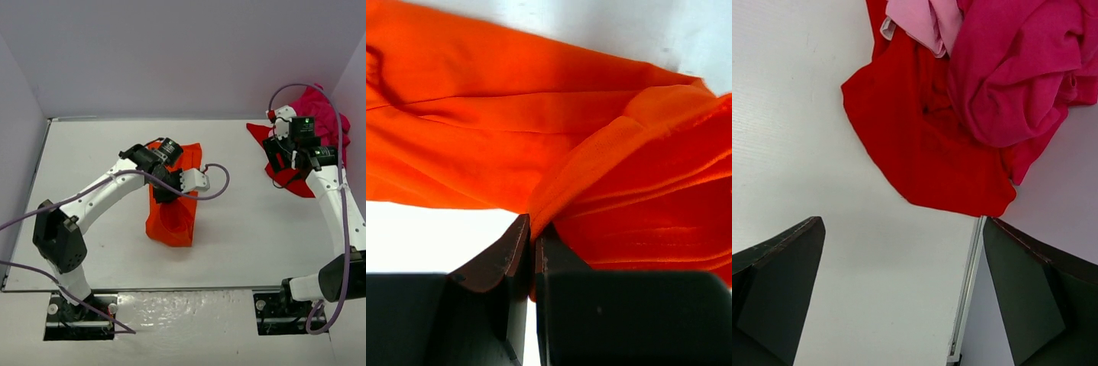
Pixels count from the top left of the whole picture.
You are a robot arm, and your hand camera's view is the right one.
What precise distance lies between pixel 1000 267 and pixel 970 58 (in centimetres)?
26.1

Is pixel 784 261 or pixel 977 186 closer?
pixel 784 261

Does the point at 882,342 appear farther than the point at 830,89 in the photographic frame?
Yes

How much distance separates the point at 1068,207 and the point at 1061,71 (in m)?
0.18

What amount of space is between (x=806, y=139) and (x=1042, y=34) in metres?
0.27

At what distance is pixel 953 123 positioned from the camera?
401 mm

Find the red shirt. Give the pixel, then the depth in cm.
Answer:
(927, 145), 37.2 cm

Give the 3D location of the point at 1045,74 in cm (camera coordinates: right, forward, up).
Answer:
(12.8, 29.9, 10.6)

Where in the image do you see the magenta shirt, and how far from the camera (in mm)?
[1018,68], 292 mm

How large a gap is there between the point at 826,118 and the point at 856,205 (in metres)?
0.11

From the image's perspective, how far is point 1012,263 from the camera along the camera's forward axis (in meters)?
0.11

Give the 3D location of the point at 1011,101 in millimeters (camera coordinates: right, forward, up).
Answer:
(103, 326, 88)

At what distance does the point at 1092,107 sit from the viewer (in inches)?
15.61

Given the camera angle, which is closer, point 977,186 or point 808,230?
point 808,230

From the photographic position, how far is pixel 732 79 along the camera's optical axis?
0.31 m

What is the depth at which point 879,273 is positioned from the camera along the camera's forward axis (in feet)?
1.30

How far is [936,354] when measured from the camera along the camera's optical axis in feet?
1.46

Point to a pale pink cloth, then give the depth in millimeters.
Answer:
(924, 23), 311 millimeters

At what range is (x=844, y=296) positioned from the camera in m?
0.38

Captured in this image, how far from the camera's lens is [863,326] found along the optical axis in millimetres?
391
